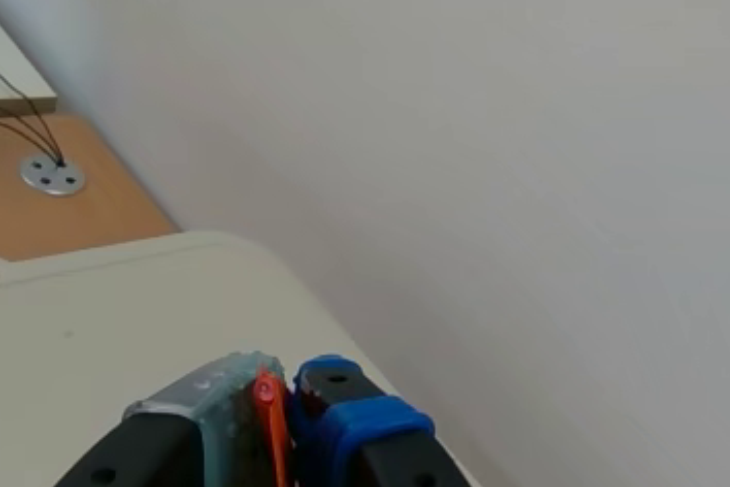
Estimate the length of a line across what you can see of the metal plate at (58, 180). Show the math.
Actual span ≈ 7.2 cm
Edge pixels: (22, 168), (84, 184)
Span in pixels = √((84 − 22)² + (184 − 168)²) = 64 px
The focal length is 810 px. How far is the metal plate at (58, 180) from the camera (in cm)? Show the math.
Depth = focal length × actual span ÷ span in pixels = 810 × 7.2 ÷ 64 = 91.1 cm
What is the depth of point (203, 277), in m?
0.62
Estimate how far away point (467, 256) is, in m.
0.71
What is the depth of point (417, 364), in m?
0.79
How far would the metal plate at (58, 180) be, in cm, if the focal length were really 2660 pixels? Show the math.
Depth = focal length × actual span ÷ span in pixels = 2660 × 7.2 ÷ 64 = 299.2 cm
